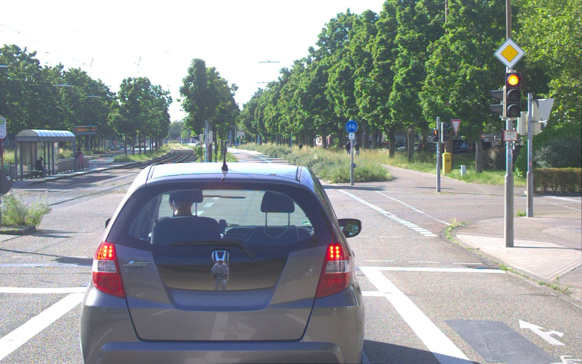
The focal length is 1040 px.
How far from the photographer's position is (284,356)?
18.7ft

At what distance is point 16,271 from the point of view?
47.6 feet

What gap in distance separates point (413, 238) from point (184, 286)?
16063 millimetres

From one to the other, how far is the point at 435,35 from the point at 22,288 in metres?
55.6

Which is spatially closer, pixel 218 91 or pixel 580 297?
pixel 580 297

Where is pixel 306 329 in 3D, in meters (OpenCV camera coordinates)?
(0.09, 0.83, 5.74)

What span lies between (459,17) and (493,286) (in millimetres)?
44012

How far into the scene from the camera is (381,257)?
677 inches

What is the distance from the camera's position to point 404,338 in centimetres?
923

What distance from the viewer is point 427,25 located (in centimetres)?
6670

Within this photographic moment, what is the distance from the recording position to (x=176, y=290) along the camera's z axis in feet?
18.8

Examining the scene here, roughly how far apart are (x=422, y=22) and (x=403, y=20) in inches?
429

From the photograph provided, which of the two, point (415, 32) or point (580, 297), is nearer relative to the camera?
point (580, 297)

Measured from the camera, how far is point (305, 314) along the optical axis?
569 centimetres

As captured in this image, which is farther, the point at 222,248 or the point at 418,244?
the point at 418,244

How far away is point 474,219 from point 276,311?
2204cm

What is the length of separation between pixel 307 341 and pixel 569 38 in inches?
2032

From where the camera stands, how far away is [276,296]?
18.8 feet

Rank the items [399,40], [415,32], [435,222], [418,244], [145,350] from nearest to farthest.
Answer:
[145,350] < [418,244] < [435,222] < [415,32] < [399,40]

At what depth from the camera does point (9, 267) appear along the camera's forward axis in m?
14.9

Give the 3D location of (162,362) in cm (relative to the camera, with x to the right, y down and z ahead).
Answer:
(-69, 100, 568)

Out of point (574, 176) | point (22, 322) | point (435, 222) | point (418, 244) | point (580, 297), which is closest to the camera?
point (22, 322)

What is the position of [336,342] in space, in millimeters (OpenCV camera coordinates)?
(263, 905, 5781)
